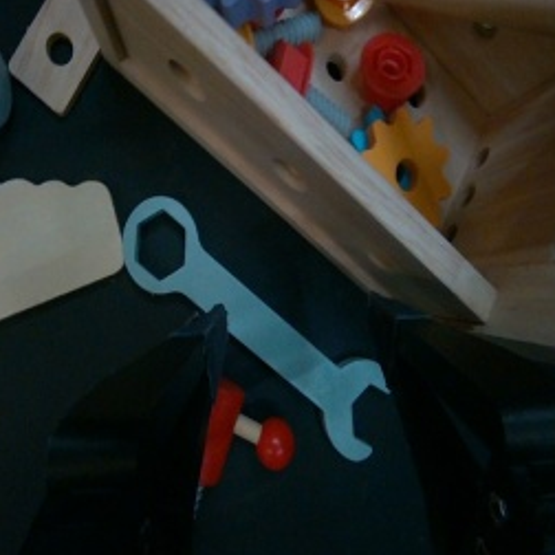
What depth would a depth sensor at the camera report for the surface at (x=327, y=426)?
Answer:
Around 18.9 centimetres.
How far off is the surface at (x=47, y=203) from whoever took this picture?
Answer:
That's 16.8 centimetres.
How far away does the surface at (x=84, y=430) sit from the point where this was shot?
Answer:
7.2 centimetres or so.
Estimate the distance from the camera to the surface at (x=291, y=408).
Answer:
Estimated at 19.1 centimetres.
I want to know how far the surface at (x=23, y=364) is from the camera.
Answer:
I'd say 16.6 centimetres.
Can you tell how far the surface at (x=51, y=375) is from the camera?
Answer:
That's 16.8 centimetres.
Depth estimate for the surface at (x=390, y=20), please.
Answer:
Its depth is about 19.3 centimetres.
